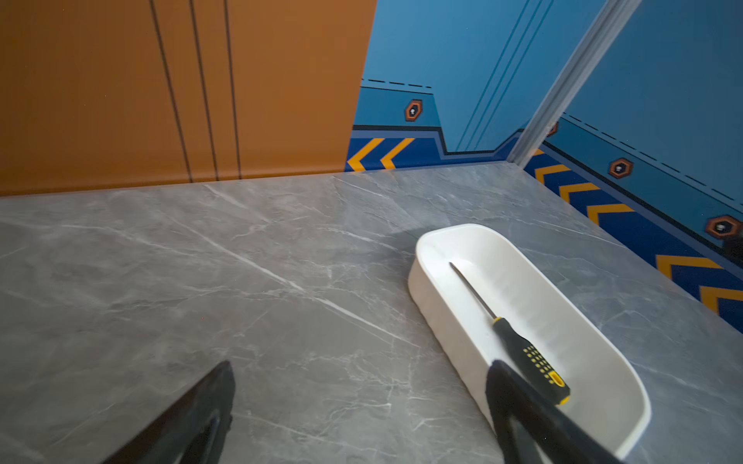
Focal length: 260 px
I want to know the distance between the gripper fingertips and the screwdriver at (535,366).
11.4 inches
